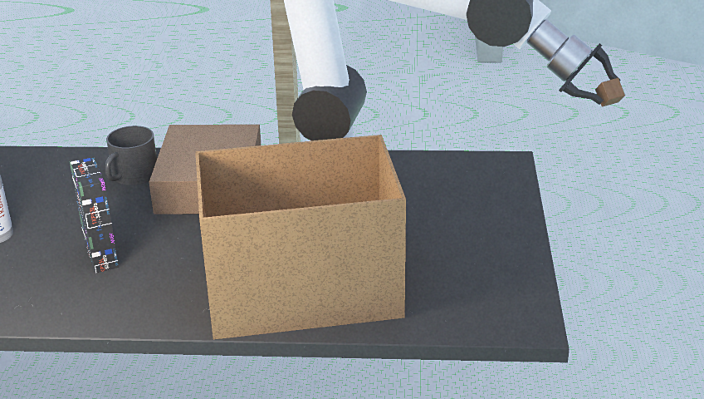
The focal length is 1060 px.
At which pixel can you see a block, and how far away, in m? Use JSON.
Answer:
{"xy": [610, 91], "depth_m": 1.732}

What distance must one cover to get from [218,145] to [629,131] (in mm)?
2009

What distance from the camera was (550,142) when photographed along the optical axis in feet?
11.649

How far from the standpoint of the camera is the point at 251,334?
1629 mm

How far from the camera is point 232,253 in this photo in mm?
1545

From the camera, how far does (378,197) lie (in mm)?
1767

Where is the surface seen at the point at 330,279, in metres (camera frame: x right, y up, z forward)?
(-0.032, -0.121, 1.598)

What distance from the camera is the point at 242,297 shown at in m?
1.589

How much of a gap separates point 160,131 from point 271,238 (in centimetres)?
221.2

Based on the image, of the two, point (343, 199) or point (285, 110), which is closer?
point (343, 199)

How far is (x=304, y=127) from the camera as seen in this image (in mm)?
1871

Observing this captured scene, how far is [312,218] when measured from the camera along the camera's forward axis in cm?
153.4

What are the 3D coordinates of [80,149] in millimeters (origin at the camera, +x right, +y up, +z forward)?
(-550, 102, 2136)

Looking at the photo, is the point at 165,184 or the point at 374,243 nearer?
the point at 374,243

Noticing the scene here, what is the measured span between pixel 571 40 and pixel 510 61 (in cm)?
239.2

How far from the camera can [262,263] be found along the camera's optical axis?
1563 millimetres

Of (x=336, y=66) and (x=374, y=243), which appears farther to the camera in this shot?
(x=336, y=66)

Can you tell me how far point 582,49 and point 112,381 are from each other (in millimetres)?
1463
